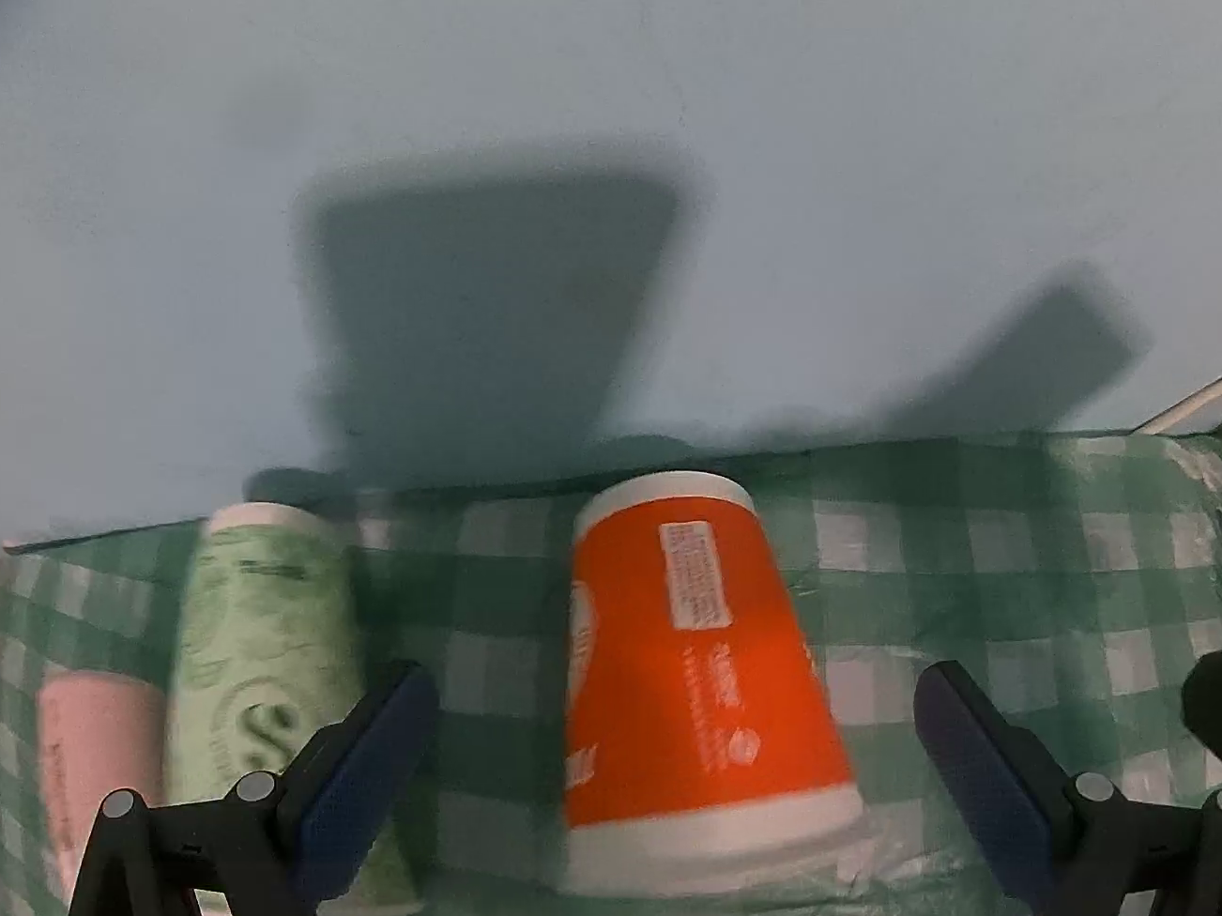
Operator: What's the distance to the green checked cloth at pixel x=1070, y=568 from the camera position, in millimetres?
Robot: Close to 216 millimetres.
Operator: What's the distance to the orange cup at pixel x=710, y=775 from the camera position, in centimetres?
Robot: The camera is 11 centimetres from the orange cup at pixel x=710, y=775.
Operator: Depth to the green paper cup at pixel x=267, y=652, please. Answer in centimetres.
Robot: Roughly 13 centimetres from the viewpoint.
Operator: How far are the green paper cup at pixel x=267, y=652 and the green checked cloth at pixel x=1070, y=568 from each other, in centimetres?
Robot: Looks like 31 centimetres.
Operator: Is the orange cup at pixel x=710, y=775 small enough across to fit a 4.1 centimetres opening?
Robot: no
